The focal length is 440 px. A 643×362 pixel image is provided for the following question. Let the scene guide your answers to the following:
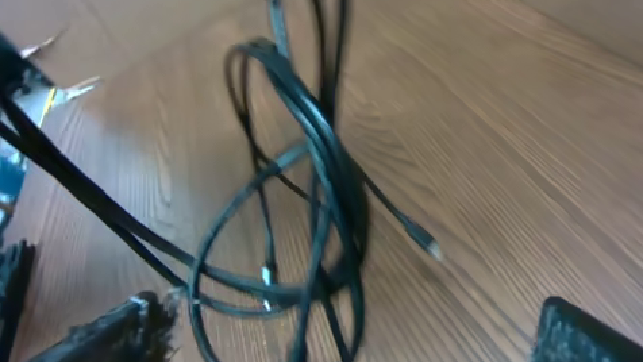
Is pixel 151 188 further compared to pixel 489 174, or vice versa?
pixel 151 188

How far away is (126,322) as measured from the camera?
0.269ft

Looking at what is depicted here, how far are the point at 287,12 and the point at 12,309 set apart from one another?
604 mm

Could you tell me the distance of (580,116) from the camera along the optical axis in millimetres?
412

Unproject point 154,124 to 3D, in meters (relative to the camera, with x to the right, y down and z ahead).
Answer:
(-0.265, -0.091, 0.723)

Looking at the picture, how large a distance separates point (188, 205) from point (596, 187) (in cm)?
45.0

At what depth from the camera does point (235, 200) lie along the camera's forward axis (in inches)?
19.99

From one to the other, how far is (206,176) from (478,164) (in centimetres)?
34.5

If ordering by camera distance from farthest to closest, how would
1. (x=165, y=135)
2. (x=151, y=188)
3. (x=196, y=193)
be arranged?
(x=165, y=135) → (x=151, y=188) → (x=196, y=193)

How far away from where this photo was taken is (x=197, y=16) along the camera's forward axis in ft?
2.943

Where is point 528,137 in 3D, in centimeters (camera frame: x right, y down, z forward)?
(20.9, -4.4, 42.2)

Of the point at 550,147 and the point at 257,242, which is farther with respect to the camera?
the point at 257,242

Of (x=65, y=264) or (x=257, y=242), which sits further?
(x=65, y=264)

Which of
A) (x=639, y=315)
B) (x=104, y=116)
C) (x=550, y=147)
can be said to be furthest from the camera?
(x=104, y=116)

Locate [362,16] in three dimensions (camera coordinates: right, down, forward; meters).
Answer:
(0.067, -0.267, 0.694)

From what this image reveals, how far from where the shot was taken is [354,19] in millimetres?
698

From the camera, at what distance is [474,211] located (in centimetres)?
39.6

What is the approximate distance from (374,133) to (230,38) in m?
0.440

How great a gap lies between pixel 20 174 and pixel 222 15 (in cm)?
147.7

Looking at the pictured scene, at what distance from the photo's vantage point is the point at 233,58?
0.739 m

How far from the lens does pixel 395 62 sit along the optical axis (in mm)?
585

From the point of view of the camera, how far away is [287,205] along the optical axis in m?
0.497

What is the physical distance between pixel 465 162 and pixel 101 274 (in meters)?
0.437
